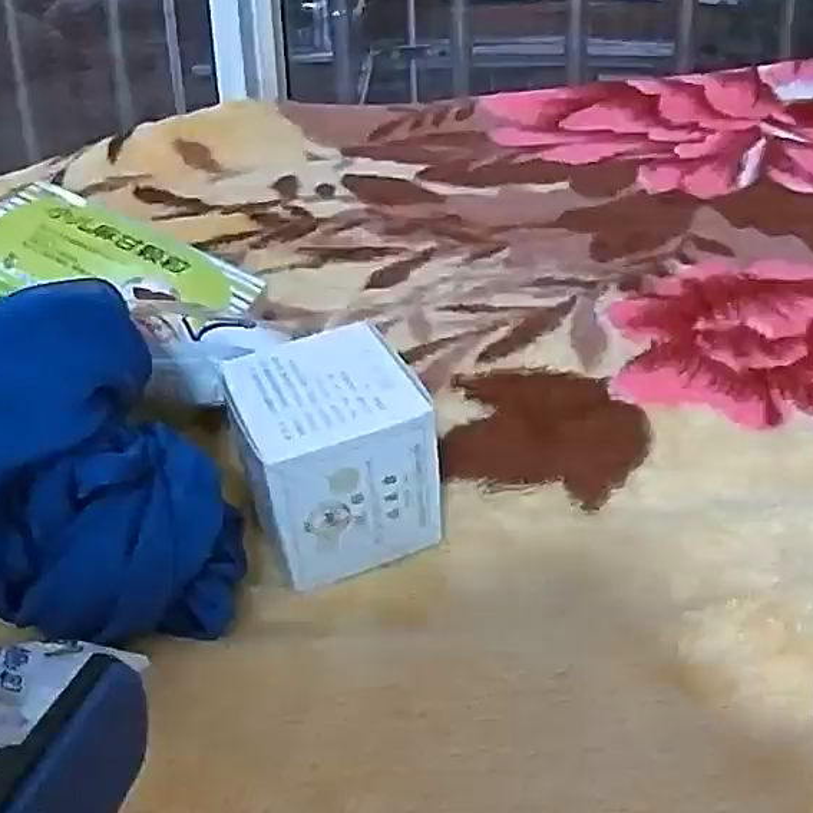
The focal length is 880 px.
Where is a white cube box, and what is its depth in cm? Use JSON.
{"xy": [333, 425], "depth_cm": 27.8}
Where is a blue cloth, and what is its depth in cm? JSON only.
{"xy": [62, 515], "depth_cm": 23.2}
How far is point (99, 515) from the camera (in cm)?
23.6
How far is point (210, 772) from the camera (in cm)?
21.1
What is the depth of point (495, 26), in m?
0.776
